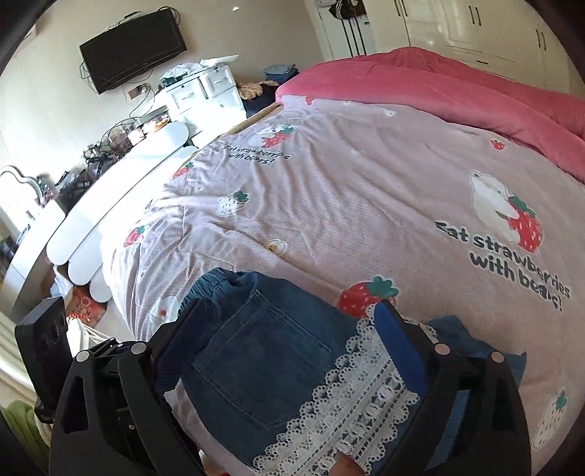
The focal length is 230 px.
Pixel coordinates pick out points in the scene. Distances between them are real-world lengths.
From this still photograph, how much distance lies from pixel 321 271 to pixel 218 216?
0.745 feet

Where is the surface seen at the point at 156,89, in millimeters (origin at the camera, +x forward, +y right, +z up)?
(1128, -972, 1098)

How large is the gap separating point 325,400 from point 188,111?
1.62m

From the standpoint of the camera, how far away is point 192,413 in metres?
0.19

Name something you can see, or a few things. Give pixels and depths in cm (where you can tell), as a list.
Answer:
- cluttered white desk (120, 175): 99.5 cm
- back pocket (263, 366): 18.0 cm
- wall TV (131, 51)

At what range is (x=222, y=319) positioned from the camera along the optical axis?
20.0cm

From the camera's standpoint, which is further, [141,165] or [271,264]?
[141,165]

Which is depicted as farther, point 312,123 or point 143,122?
point 143,122

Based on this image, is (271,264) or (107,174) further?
(107,174)

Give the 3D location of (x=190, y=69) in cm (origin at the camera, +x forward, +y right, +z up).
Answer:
(106.8, -67.7, 116.6)

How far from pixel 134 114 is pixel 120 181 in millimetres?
549

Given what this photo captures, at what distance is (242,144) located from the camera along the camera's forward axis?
604 millimetres

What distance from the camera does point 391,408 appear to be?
13.1 centimetres

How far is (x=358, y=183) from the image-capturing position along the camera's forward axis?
0.34 meters

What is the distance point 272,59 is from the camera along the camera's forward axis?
187.2 centimetres

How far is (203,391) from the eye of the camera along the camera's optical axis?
164 millimetres

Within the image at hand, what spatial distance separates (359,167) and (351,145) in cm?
8.7

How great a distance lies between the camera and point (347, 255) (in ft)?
0.90
